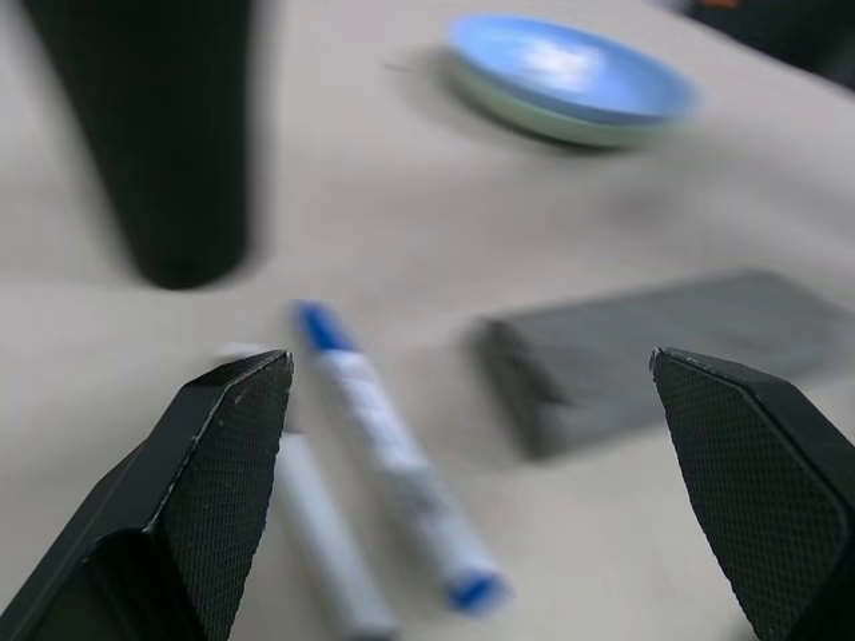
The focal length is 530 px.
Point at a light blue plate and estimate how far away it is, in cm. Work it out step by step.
Pixel: (576, 82)
Opposite edges: (449, 38), (693, 107)
Size in pixels = sqrt((693 - 449)**2 + (107 - 38)**2) = 254 px
Actual size ~ 18.1 cm
Distance = focal length * actual size / size in pixels = 530 * 18.1 / 254 = 37.8 cm
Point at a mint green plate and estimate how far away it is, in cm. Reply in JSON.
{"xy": [535, 124], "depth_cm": 34.7}
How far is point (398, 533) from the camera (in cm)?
15.9
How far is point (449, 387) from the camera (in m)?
0.200
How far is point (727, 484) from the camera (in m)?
0.077
